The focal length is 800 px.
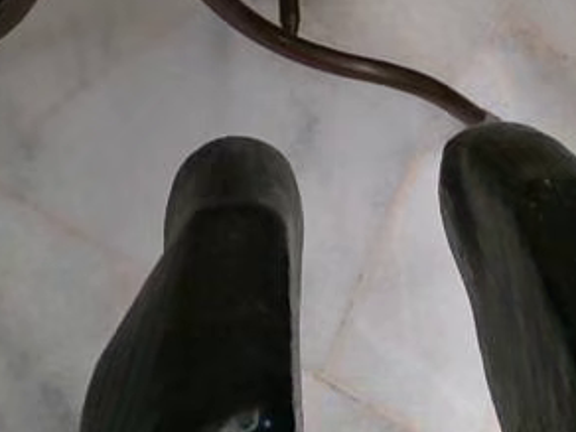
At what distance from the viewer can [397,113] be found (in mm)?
786

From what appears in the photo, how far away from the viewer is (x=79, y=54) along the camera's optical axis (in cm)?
79.8

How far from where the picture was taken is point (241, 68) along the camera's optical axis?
0.797 metres

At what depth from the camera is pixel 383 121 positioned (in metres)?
0.782

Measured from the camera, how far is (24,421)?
686 mm

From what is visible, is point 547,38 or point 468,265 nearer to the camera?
point 468,265

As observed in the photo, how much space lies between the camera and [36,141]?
0.768 metres

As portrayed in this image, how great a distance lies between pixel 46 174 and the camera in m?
0.758

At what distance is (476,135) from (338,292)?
640 mm

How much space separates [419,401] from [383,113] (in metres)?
0.278

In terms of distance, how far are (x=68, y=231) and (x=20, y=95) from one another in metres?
0.154

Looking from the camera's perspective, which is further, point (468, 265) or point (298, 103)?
point (298, 103)

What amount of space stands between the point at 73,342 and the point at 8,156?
19.5cm

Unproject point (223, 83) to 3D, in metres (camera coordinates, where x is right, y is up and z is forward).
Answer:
(-0.065, 0.133, 0.791)

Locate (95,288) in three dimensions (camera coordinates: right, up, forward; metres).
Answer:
(-0.175, -0.066, 0.724)

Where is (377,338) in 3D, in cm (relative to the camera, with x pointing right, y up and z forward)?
(8.0, -10.9, 71.8)

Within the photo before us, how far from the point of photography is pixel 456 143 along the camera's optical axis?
10.0cm

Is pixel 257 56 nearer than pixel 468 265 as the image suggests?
No

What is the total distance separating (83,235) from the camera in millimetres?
739

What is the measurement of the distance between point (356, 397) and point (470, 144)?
0.630m

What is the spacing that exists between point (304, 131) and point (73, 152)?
0.225 metres
